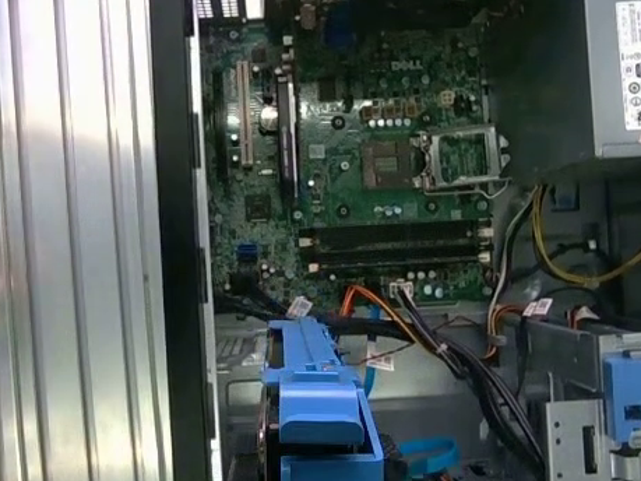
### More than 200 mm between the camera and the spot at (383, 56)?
yep

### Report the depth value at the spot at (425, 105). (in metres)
0.477 m

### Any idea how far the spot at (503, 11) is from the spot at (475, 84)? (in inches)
2.4 in

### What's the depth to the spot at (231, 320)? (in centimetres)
46.2 cm

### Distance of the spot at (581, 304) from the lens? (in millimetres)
457 mm

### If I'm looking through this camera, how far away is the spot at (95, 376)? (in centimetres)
46.2 cm

